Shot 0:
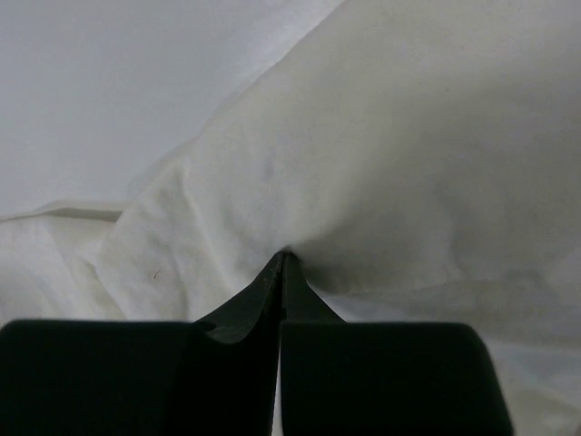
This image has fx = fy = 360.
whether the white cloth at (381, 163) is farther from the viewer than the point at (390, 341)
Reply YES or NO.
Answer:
YES
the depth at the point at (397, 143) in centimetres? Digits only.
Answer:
12.6
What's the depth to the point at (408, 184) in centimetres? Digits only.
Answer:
12.9
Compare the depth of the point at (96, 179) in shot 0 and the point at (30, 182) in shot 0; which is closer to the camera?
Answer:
point at (96, 179) in shot 0
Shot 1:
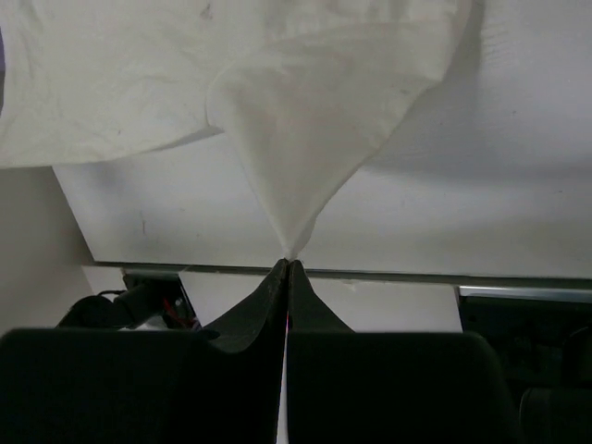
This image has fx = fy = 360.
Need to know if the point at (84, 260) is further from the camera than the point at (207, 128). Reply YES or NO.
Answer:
YES
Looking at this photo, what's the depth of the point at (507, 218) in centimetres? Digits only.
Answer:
25.9
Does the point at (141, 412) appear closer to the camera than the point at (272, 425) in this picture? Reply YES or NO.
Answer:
YES
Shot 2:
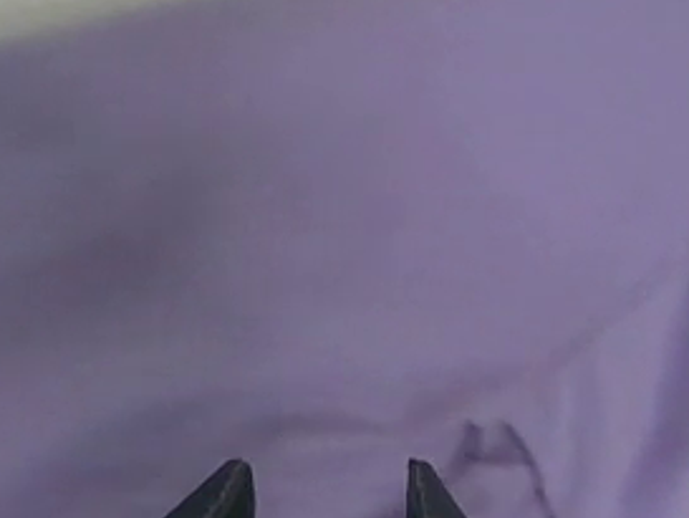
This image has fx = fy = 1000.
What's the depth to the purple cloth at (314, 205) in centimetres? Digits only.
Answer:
22.6
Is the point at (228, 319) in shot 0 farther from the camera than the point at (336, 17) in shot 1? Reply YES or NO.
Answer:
NO
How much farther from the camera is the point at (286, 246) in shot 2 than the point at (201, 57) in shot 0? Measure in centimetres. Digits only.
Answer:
10.5
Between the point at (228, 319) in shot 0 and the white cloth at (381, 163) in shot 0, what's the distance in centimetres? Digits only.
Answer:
7.9
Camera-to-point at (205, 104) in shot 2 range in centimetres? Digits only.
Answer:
20.9
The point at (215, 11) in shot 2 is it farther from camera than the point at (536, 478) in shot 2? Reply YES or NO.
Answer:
NO
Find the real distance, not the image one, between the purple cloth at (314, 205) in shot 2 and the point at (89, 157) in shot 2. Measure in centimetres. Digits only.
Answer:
5.1
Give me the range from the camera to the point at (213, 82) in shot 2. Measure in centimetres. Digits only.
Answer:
20.9
